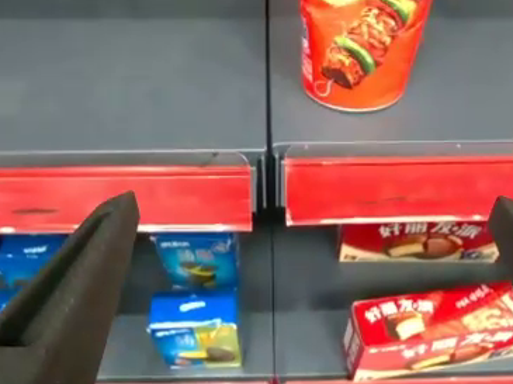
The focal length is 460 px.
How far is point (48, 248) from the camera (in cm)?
56.7
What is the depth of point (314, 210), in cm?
29.6
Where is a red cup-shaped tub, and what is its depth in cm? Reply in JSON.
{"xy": [364, 34], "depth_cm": 27.1}
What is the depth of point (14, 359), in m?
0.072
